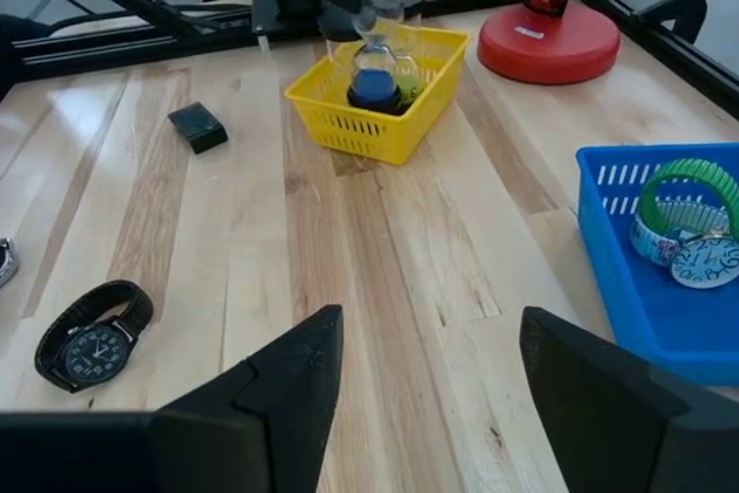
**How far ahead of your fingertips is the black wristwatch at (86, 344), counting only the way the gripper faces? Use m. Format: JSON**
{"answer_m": 0.121}

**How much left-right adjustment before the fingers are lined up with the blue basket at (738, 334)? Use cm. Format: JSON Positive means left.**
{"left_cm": -19.0}

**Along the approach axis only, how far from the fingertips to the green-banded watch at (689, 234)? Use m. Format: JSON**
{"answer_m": 0.167}

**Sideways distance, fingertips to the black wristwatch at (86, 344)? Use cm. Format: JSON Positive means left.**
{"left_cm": 18.4}

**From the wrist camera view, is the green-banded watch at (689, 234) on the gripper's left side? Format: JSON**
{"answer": false}

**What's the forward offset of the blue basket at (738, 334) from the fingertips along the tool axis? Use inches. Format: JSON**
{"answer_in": 4.9}

